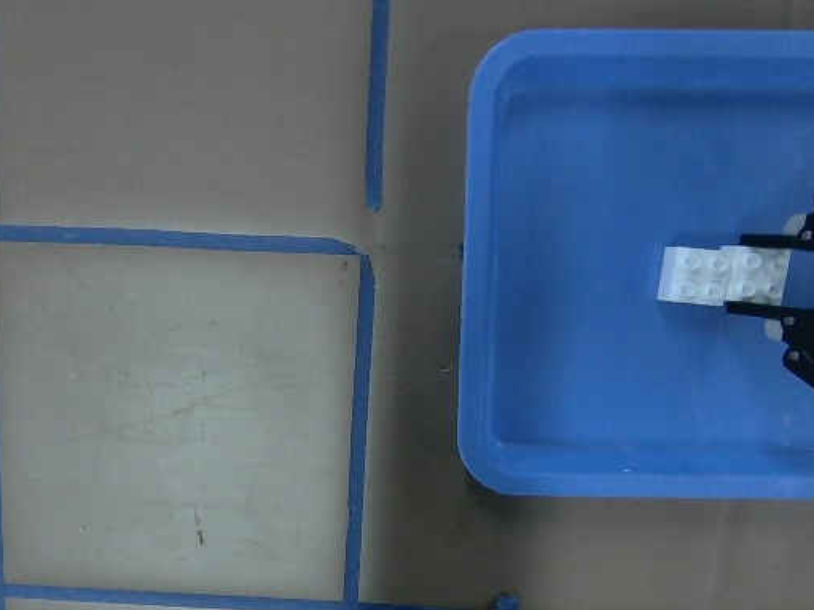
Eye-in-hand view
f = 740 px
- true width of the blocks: 3.2 cm
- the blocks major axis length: 7.1 cm
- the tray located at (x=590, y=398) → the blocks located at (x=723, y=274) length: 10.5 cm
